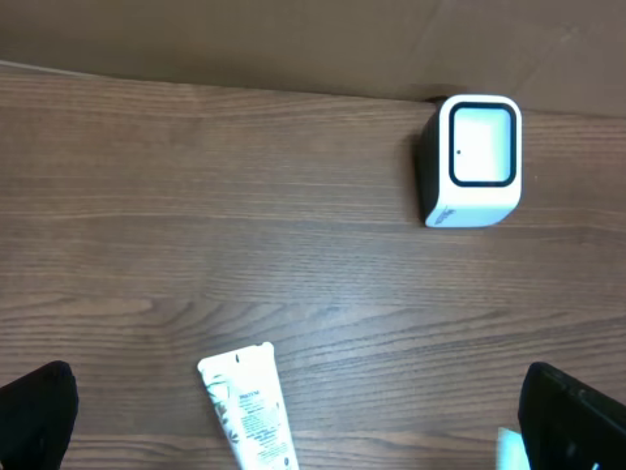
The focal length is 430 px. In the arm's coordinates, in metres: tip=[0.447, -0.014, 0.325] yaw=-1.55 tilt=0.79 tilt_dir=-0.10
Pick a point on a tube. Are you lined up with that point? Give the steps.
Tube: pixel (239, 372)
Spot straight below the gripper: (247, 381)
Gap right in the picture ≈ -0.008 m
Gap up in the picture ≈ 0.007 m
Picture right, in the arm's axes = (cos(yaw), sin(yaw)) = (cos(-1.55), sin(-1.55)) = (0.021, -1.000)
Picture up, in the arm's axes = (-sin(yaw), cos(yaw)) = (1.000, 0.021)
Move = gap right × picture right + gap up × picture up = -0.008 × (0.021, -1.000) + 0.007 × (1.000, 0.021) = (0.007, 0.008) m
New position = tip + move = (0.447, -0.014) + (0.007, 0.008) = (0.454, -0.006) m
Distance to move = √(0.007² + 0.008²) = 0.011 m
Lined up (within 0.02 m)? 0.011 < 0.02, so yes
